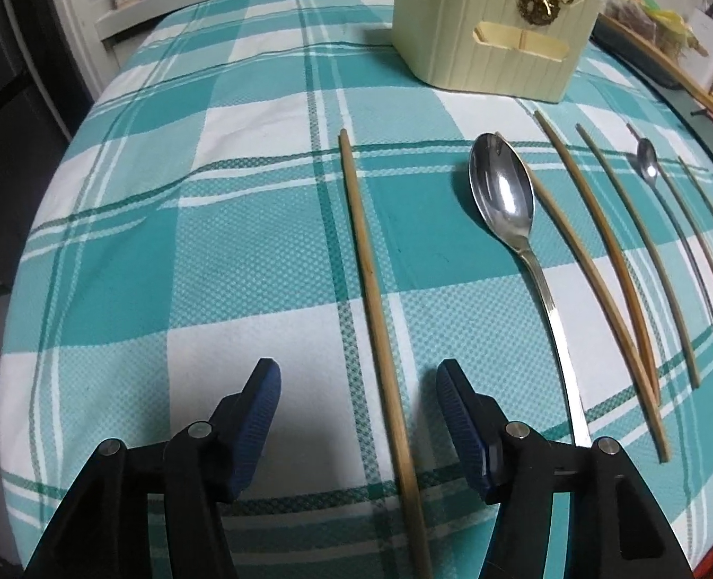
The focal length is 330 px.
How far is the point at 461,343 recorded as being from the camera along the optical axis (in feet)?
0.429

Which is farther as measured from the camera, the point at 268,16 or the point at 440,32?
the point at 268,16

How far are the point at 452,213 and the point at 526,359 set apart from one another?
8.1cm

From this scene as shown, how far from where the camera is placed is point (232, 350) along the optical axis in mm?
126

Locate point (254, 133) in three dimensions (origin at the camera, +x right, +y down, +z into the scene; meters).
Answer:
(-0.065, -0.099, 0.186)

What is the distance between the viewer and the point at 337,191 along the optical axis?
0.541 feet

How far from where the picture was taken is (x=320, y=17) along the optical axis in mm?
302

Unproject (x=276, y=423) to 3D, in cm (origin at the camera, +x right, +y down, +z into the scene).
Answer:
(-3.0, 5.1, 11.5)

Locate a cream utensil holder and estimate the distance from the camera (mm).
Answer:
(491, 32), 169 mm

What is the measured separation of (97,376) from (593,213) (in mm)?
293

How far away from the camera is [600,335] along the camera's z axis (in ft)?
0.434

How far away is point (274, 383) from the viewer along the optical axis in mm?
110

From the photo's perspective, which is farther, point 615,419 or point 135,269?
point 135,269

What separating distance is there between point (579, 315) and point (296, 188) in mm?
162

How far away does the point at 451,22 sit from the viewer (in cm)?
16.6

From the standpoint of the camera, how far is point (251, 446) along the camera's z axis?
81 millimetres

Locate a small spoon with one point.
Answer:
(648, 159)

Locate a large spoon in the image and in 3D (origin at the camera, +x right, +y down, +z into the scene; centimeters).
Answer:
[504, 196], at (7.5, -4.6, 14.9)

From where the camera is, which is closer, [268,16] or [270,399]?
[270,399]

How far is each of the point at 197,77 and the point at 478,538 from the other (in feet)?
1.241
